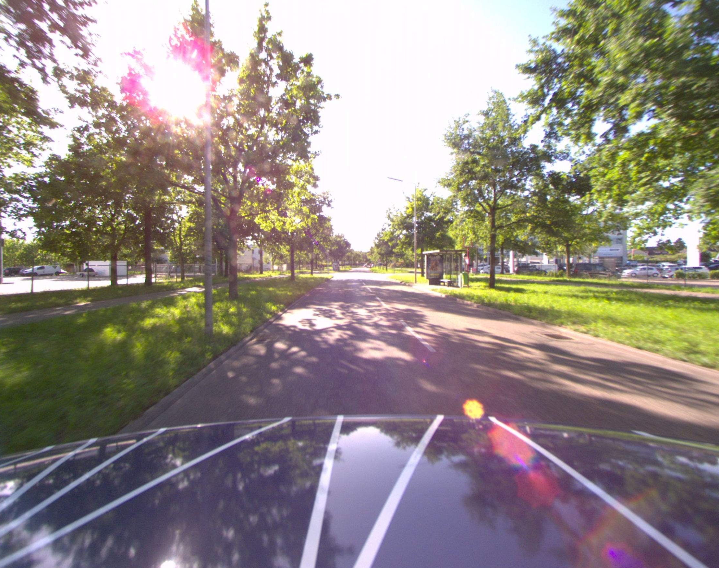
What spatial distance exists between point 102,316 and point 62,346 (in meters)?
3.05

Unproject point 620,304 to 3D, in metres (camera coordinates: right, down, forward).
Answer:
(9.07, 0.69, 10.99)

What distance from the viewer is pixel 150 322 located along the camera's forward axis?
26.0ft

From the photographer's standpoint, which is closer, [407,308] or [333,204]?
[407,308]

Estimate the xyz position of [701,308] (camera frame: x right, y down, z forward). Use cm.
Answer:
(1103, 76, 1039)

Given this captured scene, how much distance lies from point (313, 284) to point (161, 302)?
1289 cm

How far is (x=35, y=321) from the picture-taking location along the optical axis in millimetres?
7828

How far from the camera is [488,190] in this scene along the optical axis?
651 inches

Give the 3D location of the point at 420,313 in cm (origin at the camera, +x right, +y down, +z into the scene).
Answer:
(201, 98, 1019)

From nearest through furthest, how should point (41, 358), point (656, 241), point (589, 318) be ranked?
point (41, 358), point (589, 318), point (656, 241)

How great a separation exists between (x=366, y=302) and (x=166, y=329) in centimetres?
776

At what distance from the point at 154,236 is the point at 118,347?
17560 millimetres

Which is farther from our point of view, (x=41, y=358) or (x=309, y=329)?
(x=309, y=329)

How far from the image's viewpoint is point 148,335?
640 cm

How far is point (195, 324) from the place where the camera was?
7716 millimetres

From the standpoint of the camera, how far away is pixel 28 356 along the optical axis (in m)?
4.81

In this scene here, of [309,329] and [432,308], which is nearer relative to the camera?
[309,329]

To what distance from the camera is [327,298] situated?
1468 cm

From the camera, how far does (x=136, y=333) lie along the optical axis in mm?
6460

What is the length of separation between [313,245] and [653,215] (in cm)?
2813

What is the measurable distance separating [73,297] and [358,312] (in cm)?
1383

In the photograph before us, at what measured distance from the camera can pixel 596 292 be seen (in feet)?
51.8

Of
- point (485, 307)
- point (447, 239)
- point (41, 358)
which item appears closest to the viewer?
point (41, 358)
